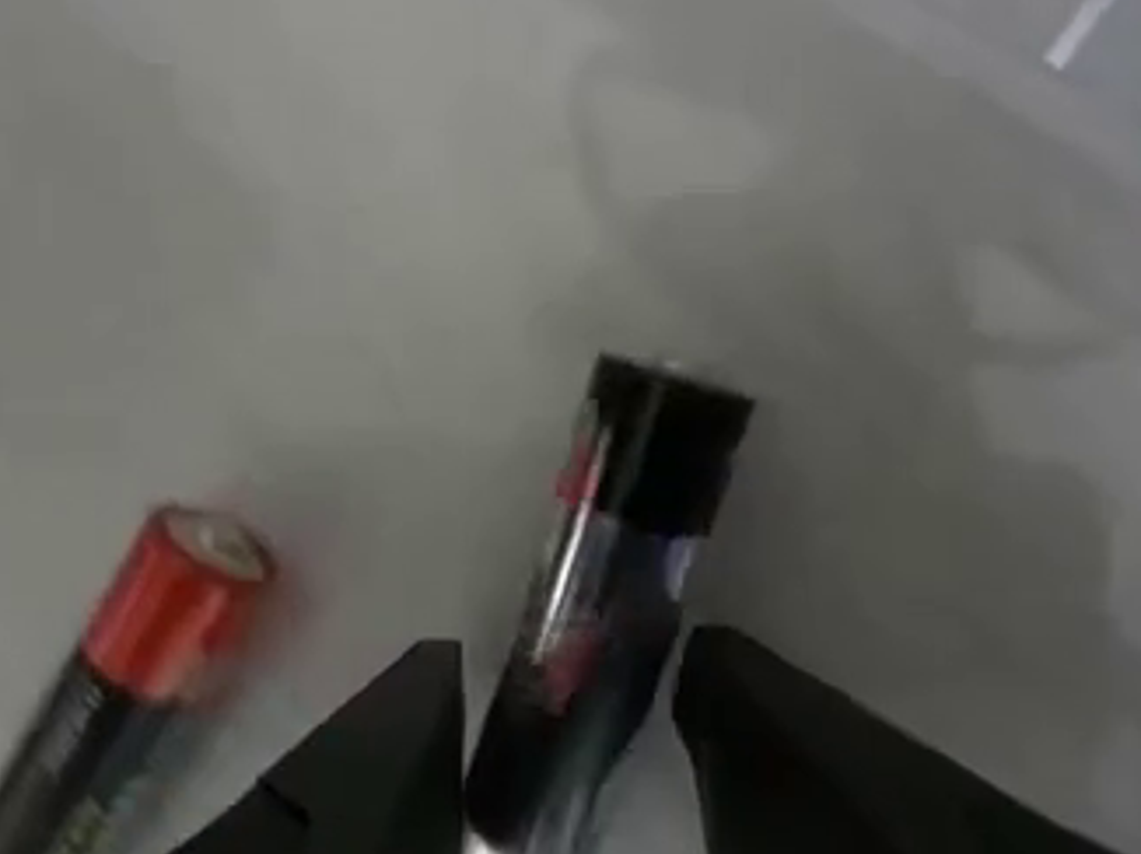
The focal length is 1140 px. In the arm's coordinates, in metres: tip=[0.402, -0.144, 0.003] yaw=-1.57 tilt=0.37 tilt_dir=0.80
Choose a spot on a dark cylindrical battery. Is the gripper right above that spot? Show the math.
Dark cylindrical battery: pixel (600, 603)
Where the gripper would land: (571, 691)
Error right in the picture ~ 0.005 m
Error up in the picture ~ 0.011 m
Picture right, in the arm's axes = (cos(yaw), sin(yaw)) = (cos(-1.57), sin(-1.57)) = (0.001, -1.000)
Picture up, in the arm's axes = (-sin(yaw), cos(yaw)) = (1.000, 0.001)
Move = error right * picture right + error up * picture up = 0.005 * (0.001, -1.000) + 0.011 * (1.000, 0.001) = (0.011, -0.005) m
New position = tip + move = (0.402, -0.144) + (0.011, -0.005) = (0.413, -0.149) m
Length of the move = sqrt(0.011**2 + (-0.005)**2) = 0.012 m
Lined up (within 0.02 m)? 0.012 < 0.02, so yes
